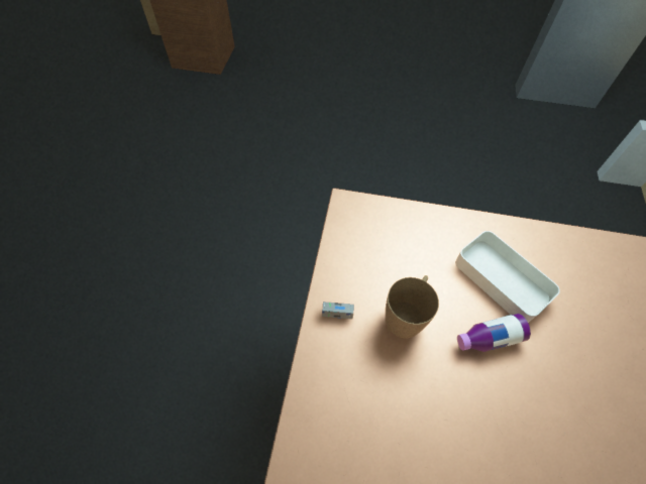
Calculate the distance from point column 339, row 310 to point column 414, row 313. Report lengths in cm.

15.5

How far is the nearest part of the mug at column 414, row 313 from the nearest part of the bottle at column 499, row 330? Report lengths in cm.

6.0

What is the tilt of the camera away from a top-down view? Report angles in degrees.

32

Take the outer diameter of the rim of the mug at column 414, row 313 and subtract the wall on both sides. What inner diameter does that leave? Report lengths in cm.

9.2

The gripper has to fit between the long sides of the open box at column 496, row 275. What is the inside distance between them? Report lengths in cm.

9.7

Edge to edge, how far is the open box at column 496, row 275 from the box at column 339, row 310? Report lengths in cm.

25.2

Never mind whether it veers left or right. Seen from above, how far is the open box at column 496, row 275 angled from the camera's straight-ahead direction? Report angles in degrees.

40

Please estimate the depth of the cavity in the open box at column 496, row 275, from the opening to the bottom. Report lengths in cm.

4.0

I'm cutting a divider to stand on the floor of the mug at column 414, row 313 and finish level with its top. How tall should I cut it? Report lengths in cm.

9.4

